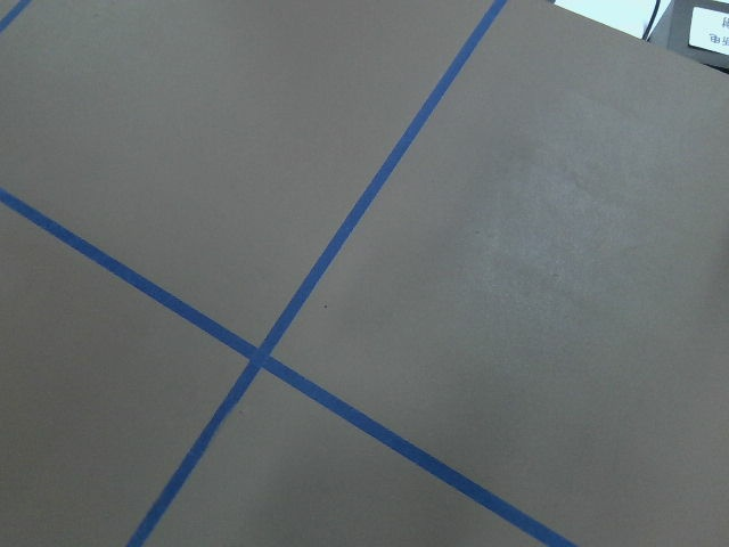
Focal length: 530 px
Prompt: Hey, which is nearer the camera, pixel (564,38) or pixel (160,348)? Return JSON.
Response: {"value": "pixel (160,348)"}

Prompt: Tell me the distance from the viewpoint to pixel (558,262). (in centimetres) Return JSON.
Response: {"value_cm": 40.9}

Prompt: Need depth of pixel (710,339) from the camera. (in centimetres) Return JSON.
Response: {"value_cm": 38.7}

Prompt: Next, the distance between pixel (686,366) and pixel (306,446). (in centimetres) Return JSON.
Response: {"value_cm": 28.0}

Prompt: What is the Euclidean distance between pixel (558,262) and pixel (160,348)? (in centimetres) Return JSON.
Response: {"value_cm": 31.3}

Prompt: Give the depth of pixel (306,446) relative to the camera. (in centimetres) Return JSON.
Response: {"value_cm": 37.2}

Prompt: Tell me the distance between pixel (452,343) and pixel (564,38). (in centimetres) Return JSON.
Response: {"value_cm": 30.3}

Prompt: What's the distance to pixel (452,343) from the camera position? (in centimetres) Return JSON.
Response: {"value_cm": 39.2}

